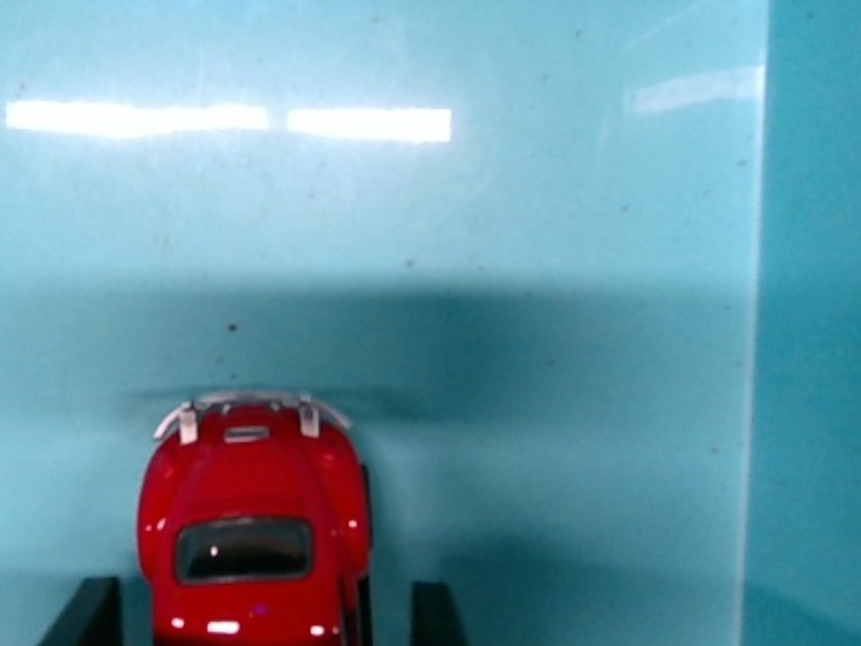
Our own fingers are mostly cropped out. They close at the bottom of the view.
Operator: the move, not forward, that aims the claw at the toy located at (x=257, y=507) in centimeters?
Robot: left: 0.1 centimeters, up: 3.3 centimeters
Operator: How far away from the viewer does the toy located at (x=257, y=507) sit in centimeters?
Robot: 13.6 centimeters
